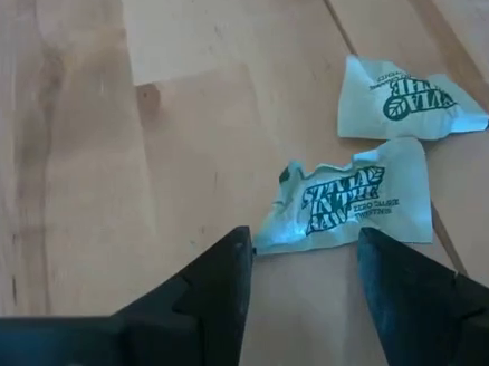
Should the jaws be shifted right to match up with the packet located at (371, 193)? yes
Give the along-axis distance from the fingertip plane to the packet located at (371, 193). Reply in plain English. The forward distance from the fingertips along the gripper's axis to the packet located at (371, 193) is 0.3 in.
